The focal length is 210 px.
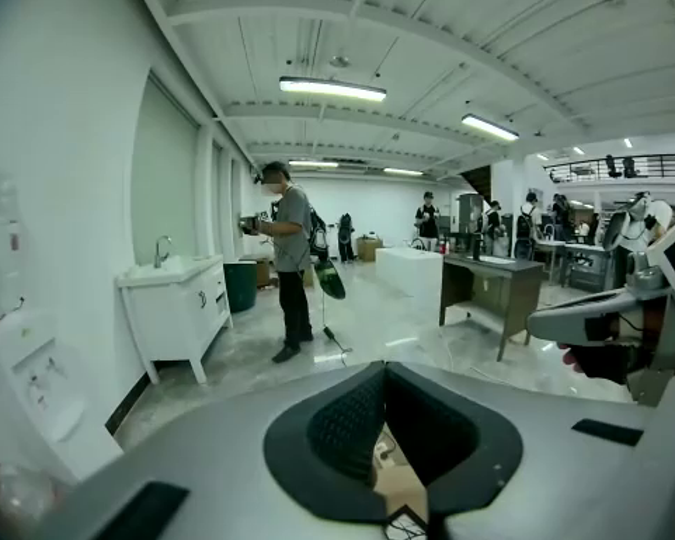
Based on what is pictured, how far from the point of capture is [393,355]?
166.5 cm

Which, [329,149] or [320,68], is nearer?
[320,68]

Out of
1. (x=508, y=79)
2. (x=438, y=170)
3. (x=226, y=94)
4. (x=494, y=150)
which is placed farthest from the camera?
(x=438, y=170)

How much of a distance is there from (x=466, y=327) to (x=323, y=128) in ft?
13.409

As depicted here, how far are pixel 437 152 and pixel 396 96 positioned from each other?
8.490 ft

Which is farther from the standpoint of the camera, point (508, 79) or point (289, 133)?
point (289, 133)

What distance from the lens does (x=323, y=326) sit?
232.7cm

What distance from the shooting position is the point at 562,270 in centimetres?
258.4

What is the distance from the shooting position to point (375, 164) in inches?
193.43

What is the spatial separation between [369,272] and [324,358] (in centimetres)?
308.5

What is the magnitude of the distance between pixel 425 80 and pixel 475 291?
2695mm

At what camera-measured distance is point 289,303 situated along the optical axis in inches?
70.48

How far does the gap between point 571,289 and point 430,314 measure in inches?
116.10

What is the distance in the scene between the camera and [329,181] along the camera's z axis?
205.63 inches

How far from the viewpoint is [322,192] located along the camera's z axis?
5.296 metres

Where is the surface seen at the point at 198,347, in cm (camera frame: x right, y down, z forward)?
(-106.9, 58.2, 149.0)

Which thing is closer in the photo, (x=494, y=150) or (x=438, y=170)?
(x=494, y=150)

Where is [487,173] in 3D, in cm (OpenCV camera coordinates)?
(390.2, -260.6, 439.1)

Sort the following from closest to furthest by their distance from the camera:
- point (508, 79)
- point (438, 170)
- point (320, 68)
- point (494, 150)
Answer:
1. point (508, 79)
2. point (320, 68)
3. point (494, 150)
4. point (438, 170)

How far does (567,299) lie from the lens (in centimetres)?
204.8

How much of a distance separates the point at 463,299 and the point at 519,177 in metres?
3.586

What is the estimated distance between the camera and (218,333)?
7.294 ft

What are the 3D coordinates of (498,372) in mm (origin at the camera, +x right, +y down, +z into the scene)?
(1156, 794, 1205)
